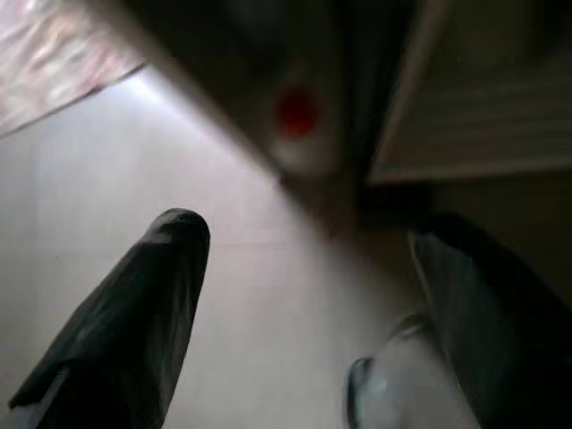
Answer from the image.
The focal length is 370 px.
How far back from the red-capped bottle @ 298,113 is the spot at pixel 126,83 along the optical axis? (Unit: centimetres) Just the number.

34.1

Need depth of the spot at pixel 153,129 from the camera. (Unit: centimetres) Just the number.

66.2

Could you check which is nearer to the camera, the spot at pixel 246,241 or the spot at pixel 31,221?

spot at pixel 246,241

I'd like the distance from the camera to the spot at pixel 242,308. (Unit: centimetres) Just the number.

58.3

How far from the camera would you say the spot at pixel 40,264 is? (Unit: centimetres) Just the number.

74.0

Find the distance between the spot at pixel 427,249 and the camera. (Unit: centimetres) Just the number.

9.0

